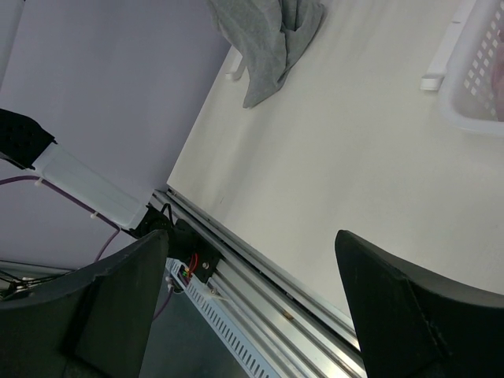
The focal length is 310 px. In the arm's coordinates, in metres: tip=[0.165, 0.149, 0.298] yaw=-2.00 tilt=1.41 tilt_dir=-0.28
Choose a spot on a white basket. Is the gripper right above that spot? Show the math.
White basket: pixel (466, 94)
Where the gripper would land: (435, 297)
Offset right in the picture: about 0.096 m
Offset up in the picture: about 0.162 m
Picture right, in the arm's axes = (cos(yaw), sin(yaw)) = (cos(-2.00), sin(-2.00)) = (-0.416, -0.909)
Picture up, in the arm's axes = (-sin(yaw), cos(yaw)) = (0.909, -0.416)
Move = offset right * picture right + offset up * picture up = 0.096 * (-0.416, -0.909) + 0.162 * (0.909, -0.416) = (0.107, -0.155) m
New position = tip + move = (0.165, 0.149) + (0.107, -0.155) = (0.272, -0.006) m
Distance to move = sqrt(0.107^2 + (-0.155)^2) = 0.188 m
Lined up (within 0.02 m)? 0.188 >= 0.02, so no
